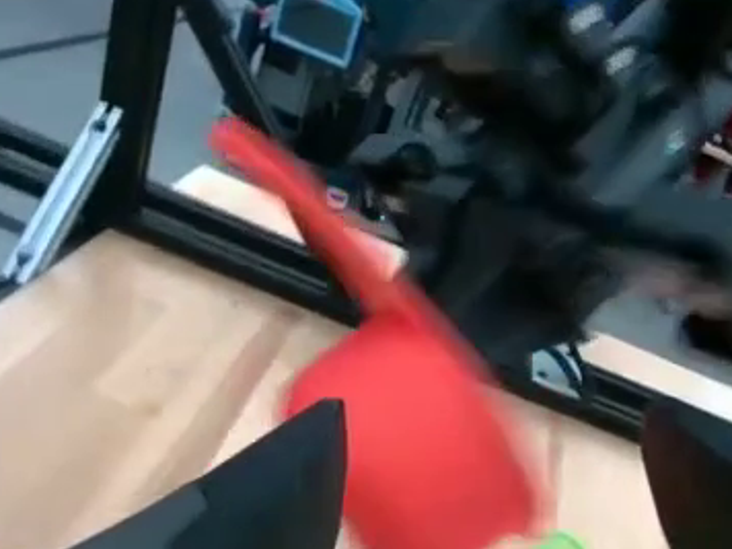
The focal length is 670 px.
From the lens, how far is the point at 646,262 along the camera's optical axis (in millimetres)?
185

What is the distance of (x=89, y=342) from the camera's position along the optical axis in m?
0.475

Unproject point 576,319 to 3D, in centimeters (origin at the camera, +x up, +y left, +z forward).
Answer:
(-1.5, -6.9, 21.3)

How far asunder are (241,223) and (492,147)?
444 millimetres

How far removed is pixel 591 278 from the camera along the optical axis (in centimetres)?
20.2

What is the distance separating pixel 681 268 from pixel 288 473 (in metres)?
0.138

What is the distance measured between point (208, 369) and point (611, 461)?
13.28 inches

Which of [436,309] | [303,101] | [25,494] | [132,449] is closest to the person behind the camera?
[436,309]

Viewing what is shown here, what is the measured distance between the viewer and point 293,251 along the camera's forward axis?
0.617 meters

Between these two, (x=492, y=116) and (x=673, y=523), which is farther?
(x=492, y=116)

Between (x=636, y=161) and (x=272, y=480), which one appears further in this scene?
(x=636, y=161)

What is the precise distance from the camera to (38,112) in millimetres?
2589

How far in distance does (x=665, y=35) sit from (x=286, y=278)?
0.412 m

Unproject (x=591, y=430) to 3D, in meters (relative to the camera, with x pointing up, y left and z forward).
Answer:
(-0.139, -0.200, 0.569)

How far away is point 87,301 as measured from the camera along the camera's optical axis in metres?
0.510

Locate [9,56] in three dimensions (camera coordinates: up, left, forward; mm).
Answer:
(896, 1464, 2936)

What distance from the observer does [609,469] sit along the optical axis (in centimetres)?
53.1

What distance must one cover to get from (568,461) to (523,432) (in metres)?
0.043

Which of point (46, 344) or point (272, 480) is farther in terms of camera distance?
point (46, 344)

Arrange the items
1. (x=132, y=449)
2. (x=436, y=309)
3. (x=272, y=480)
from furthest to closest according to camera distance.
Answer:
(x=132, y=449), (x=436, y=309), (x=272, y=480)

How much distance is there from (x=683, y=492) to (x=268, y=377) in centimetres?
43.2

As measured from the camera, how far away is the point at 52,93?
2.757 metres

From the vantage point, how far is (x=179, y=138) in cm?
268.5
